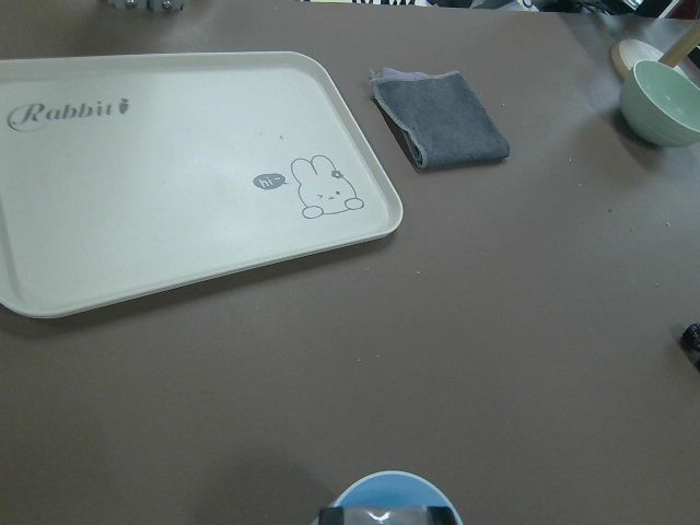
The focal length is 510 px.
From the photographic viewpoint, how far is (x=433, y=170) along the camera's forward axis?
503 millimetres

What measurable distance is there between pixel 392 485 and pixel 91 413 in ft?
0.583

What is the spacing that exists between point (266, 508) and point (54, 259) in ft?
0.683

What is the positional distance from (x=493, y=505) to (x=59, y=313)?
0.310 metres

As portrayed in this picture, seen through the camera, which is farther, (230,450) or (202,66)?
(202,66)

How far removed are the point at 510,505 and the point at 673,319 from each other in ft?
0.946

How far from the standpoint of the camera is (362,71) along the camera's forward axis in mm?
545

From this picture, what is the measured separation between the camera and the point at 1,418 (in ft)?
0.916

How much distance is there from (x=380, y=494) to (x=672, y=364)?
36.4cm

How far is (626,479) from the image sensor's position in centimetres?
39.6

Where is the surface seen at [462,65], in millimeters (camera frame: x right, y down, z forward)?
(135, -243, 616)

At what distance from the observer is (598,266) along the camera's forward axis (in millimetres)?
514

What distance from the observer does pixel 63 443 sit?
0.929 ft

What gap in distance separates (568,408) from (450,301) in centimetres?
12.7

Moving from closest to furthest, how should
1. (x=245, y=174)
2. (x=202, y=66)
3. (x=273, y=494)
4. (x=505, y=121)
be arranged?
(x=273, y=494) < (x=245, y=174) < (x=202, y=66) < (x=505, y=121)

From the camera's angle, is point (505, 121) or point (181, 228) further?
point (505, 121)

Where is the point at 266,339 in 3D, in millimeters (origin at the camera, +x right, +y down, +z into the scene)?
(-59, 52, 355)

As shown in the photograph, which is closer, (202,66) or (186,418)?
(186,418)

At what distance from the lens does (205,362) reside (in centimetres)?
33.3

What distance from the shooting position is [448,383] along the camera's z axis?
0.387 metres

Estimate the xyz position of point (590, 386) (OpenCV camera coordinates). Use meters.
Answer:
(0.203, 0.103, 0.431)

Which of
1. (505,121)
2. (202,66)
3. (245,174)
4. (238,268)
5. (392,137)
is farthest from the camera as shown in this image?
(505,121)

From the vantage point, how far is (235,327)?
352 mm
